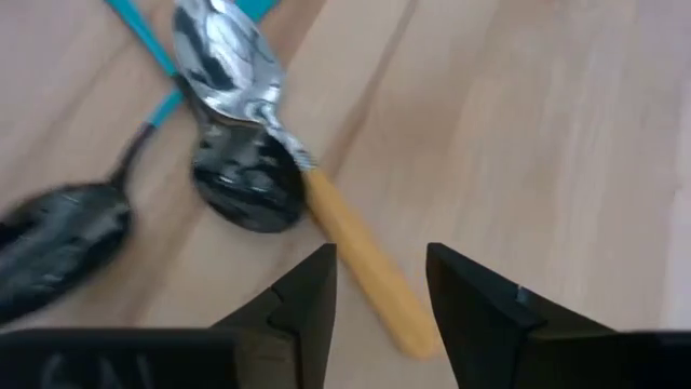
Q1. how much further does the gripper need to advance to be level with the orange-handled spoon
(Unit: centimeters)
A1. About 4.6 cm

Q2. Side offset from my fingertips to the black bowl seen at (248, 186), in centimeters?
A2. 4.9 cm left

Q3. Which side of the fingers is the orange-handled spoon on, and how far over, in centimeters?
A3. 2.1 cm left

